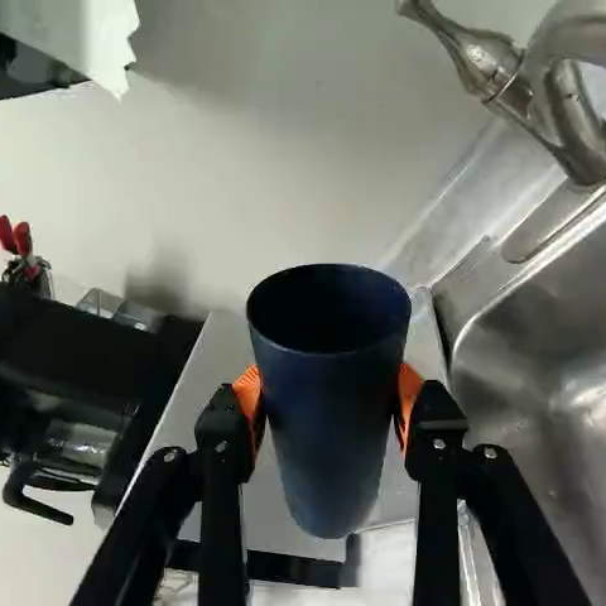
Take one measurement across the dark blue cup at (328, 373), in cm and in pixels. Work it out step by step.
Real size ≈ 16.5 cm
Edges: (328, 264), (328, 537)
Size in pixels = 537 - 264 = 273 px
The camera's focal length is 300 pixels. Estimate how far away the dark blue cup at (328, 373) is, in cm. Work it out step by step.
Depth = focal length × real size / size in pixels = 300 × 16.5 / 273 = 18.1 cm
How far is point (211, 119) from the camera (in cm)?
40.0
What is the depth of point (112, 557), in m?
0.084
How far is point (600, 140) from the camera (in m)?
0.265
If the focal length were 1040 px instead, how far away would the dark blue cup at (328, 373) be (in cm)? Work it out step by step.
Depth = focal length × real size / size in pixels = 1040 × 16.5 / 273 = 62.9 cm
